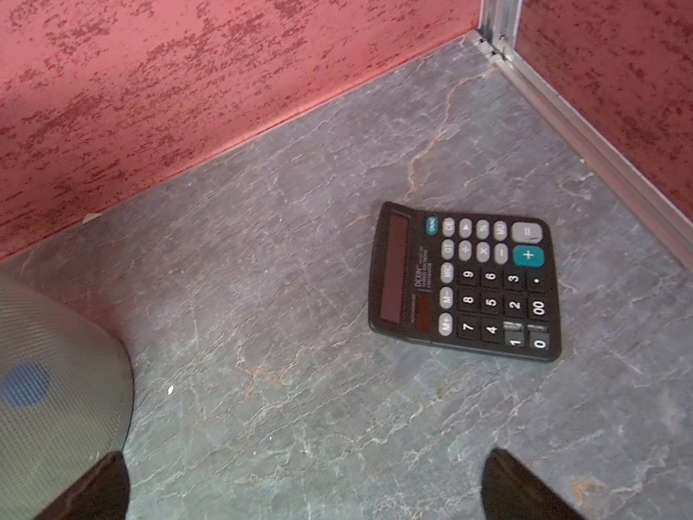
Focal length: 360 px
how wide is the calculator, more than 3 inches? yep
